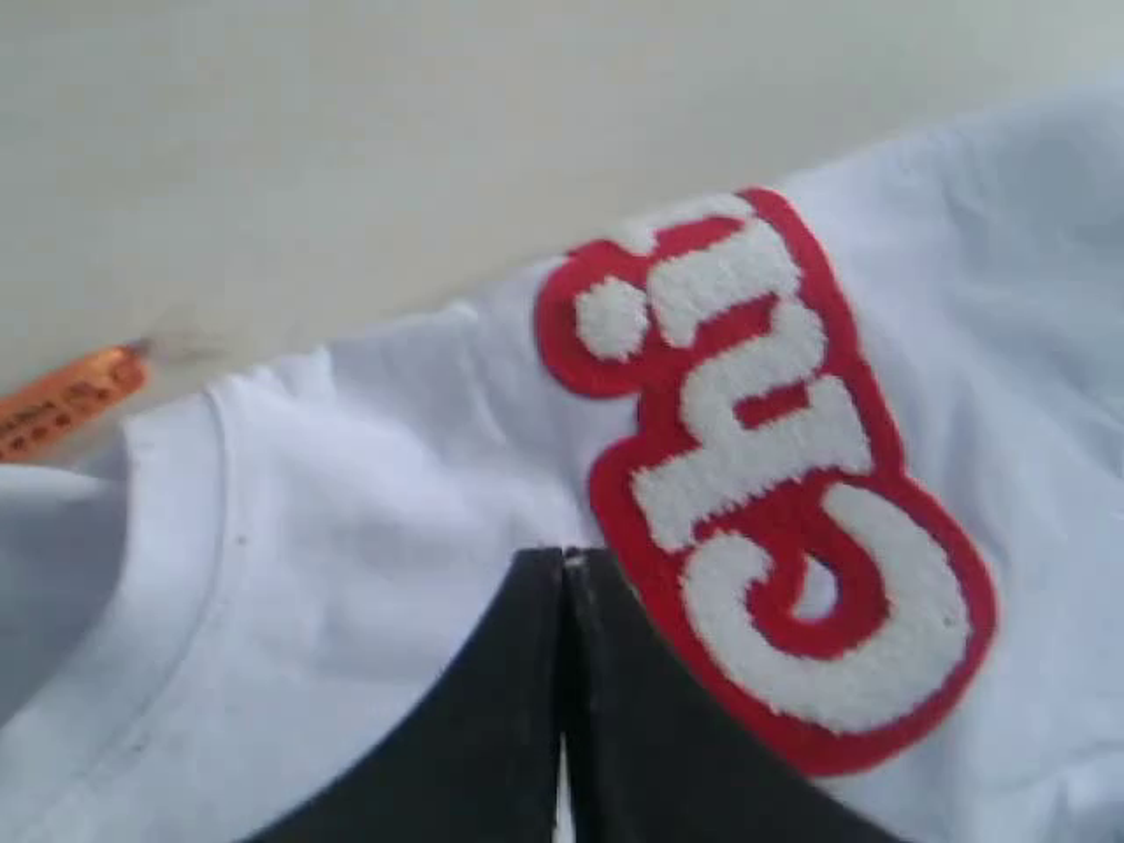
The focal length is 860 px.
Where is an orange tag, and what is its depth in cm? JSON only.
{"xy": [79, 390], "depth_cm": 19.9}
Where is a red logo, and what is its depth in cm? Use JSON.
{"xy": [759, 469], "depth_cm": 21.6}
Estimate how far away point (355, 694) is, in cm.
18.1
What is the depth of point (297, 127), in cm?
25.2
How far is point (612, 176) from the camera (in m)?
0.276
